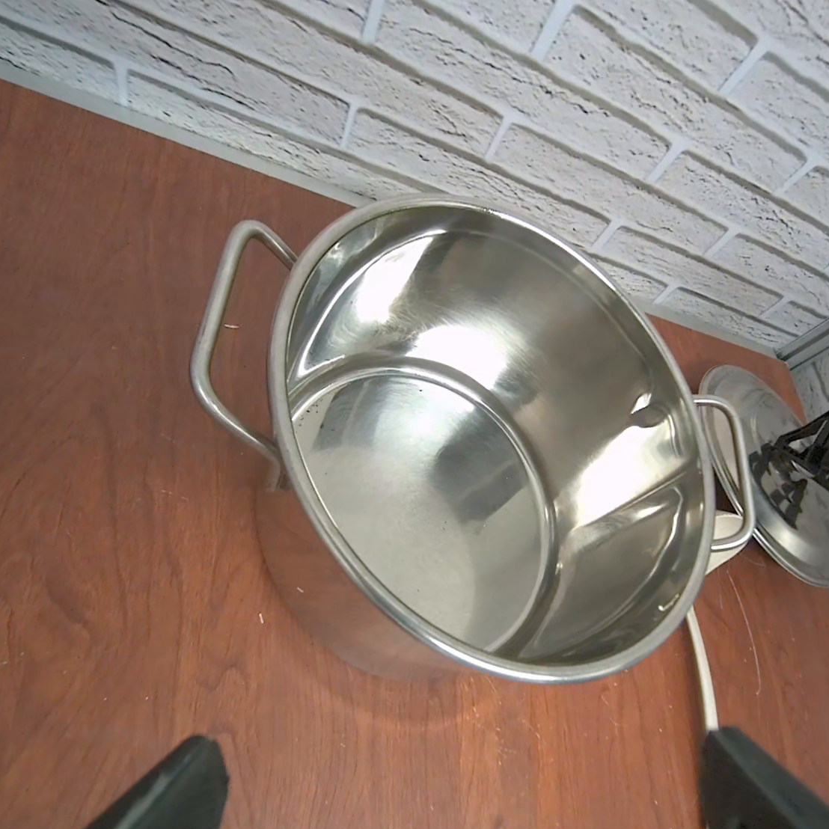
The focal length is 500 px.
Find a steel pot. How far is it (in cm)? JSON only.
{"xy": [485, 503], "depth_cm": 41.8}
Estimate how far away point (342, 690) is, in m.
0.327
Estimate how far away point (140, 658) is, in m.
0.286
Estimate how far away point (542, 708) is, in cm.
38.5
